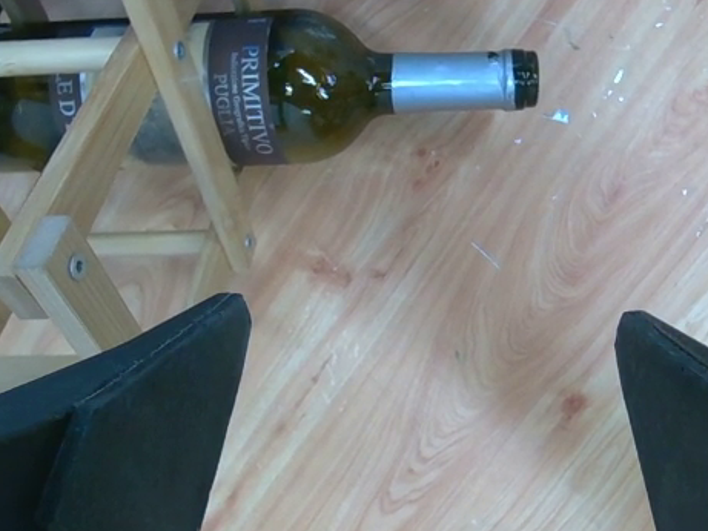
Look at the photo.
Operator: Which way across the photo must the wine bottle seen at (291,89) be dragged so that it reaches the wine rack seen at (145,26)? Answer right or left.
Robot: left
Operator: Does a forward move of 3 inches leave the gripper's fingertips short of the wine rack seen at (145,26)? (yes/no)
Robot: yes
